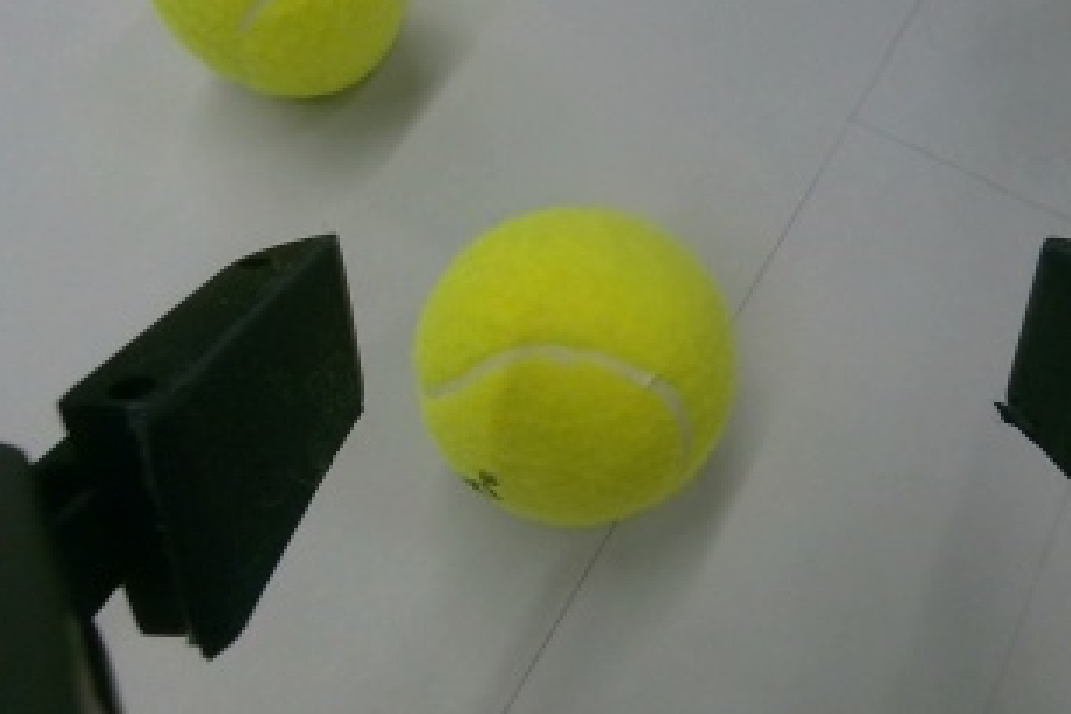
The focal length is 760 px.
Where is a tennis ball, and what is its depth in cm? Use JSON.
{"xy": [572, 330], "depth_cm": 13.2}
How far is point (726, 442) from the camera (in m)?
0.19
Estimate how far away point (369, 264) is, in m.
0.21
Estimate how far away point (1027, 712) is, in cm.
16.6
